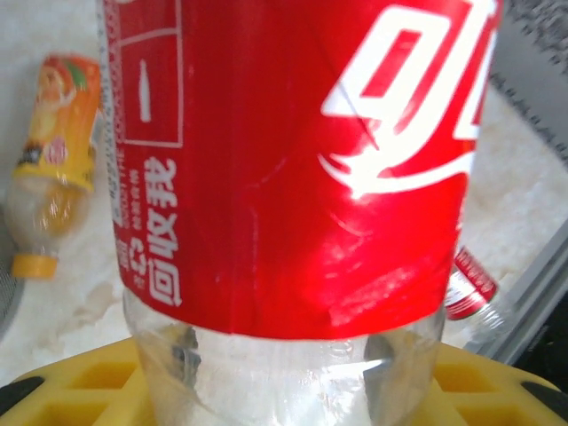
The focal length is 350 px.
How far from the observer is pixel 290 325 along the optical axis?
5.6 centimetres

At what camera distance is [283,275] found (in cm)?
5.5

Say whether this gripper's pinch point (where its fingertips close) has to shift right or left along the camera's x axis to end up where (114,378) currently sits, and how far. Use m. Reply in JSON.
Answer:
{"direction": "left", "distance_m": 0.035}

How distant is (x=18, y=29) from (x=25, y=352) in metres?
0.337

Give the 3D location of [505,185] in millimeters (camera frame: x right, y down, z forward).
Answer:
(306, -40, 466)

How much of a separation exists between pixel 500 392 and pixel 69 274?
1.138ft

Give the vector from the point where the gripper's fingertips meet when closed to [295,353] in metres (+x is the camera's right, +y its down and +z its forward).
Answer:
(0.002, -0.012, -0.038)

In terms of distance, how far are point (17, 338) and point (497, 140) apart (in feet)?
1.979

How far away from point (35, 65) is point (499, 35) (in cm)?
63.9

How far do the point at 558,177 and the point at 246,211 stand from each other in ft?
1.965

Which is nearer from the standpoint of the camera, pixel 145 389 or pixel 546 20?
pixel 145 389

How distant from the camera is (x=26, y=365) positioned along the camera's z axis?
0.291m

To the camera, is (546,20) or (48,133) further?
(546,20)

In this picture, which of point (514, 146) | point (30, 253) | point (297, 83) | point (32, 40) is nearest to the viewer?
point (297, 83)

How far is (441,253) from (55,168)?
311mm

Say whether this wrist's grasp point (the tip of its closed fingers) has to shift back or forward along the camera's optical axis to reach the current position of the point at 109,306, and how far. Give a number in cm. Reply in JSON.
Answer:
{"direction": "forward", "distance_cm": 22.4}

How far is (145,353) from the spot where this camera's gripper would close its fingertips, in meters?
0.038

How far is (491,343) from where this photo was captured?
0.394 meters

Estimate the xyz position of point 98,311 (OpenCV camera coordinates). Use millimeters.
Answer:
(-164, 87, 315)

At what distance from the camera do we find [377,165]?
0.054 m

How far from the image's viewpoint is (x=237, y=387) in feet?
0.183

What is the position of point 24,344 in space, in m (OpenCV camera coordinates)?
(-0.217, 0.110, 0.295)

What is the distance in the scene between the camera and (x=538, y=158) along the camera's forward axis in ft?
1.622

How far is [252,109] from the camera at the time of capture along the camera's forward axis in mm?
52

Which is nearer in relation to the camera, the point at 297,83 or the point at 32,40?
the point at 297,83

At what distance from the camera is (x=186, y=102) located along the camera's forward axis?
0.175ft

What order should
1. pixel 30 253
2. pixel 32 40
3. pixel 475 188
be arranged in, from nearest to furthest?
pixel 30 253 < pixel 32 40 < pixel 475 188
